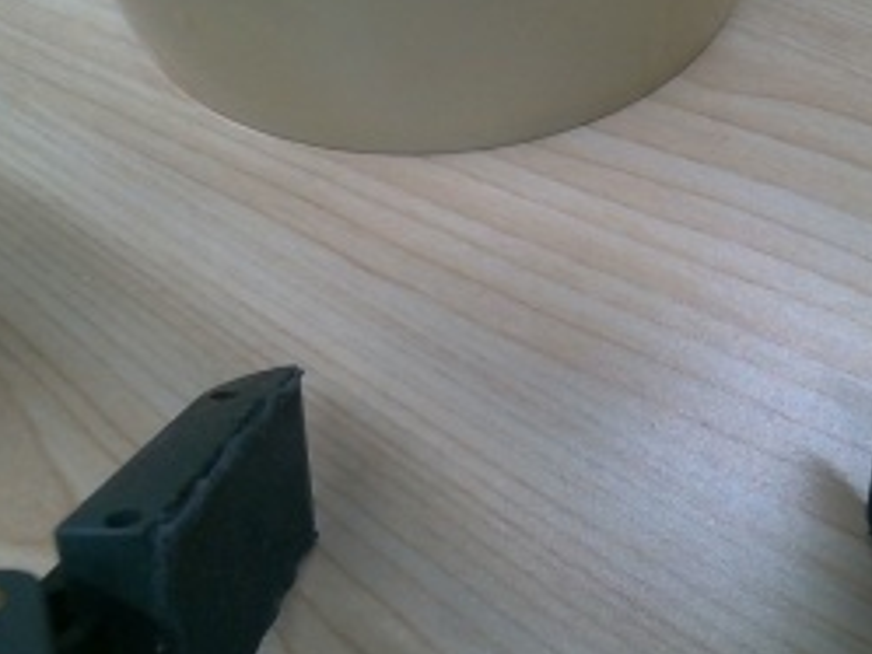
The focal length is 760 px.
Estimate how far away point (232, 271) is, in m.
0.12
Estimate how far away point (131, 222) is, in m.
0.13
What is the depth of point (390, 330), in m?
0.12
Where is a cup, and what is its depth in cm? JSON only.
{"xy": [376, 43], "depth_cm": 11.4}
